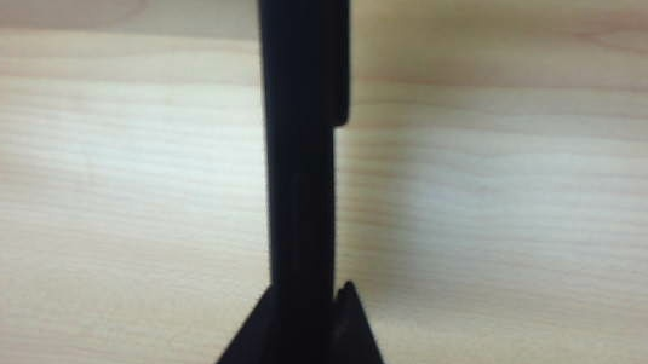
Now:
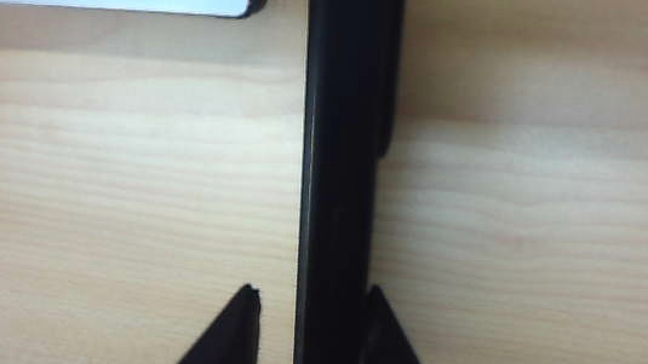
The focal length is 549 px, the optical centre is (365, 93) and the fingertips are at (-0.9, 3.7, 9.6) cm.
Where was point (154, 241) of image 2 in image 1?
[166, 200]
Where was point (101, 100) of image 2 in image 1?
[124, 73]
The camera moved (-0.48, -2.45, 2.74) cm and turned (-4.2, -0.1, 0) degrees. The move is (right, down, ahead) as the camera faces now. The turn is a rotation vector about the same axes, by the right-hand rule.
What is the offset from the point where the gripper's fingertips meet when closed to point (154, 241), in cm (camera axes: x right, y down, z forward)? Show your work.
Match in image 1: (166, 200)
Lens distortion: small
With the camera's turn undone = (166, 200) rotated by (4.2, 0.1, 0) degrees = (169, 159)
Parallax in y = 159 - 241 = -82 px
Pixels from centre = 159 - 93 = 66 px
Depth = (focal length × move down - pixels from centre × move ahead) / parallax = (549 × (-2.45) - 66 × 2.74) / (-82) = (-1345.05 - 180.84) / (-82) = -1525.89 / (-82) = 18.6 cm
Right of the camera = (x - centre x) × depth / focal length = (154 - 365) × 18.6 / 549 = -7.1 cm
Down from the camera = (y - centre y) × depth / focal length = (241 - 93) × 18.6 / 549 = 5.0 cm
From the fingertips = (right, down, depth) - fingertips = (-7.1, 5.0, 18.6) - (-0.9, 3.7, 9.6) = (-6.2, 1.3, 9.0) cm
Between the fingers? no
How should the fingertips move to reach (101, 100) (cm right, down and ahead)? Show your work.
Match in image 1: (124, 73)
Lens distortion: small
With the camera's turn undone = (124, 73) rotated by (4.2, 0.1, 0) degrees = (124, 33)
Parallax in y = 33 - 100 = -67 px
Pixels from centre = 33 - 93 = -60 px
Depth = (focal length × move down - pixels from centre × move ahead) / parallax = (549 × (-2.45) - (-60) × 2.74) / (-67) = (-1345.05 - (-164.4)) / (-67) = -1180.65 / (-67) = 17.6 cm
Right of the camera = (x - centre x) × depth / focal length = (101 - 365) × 17.6 / 549 = -8.5 cm
Down from the camera = (y - centre y) × depth / focal length = (100 - 93) × 17.6 / 549 = 0.2 cm
From the fingertips = (right, down, depth) - fingertips = (-8.5, 0.2, 17.6) - (-0.9, 3.7, 9.6) = (-7.6, -3.5, 8.0) cm
Between the fingers? no
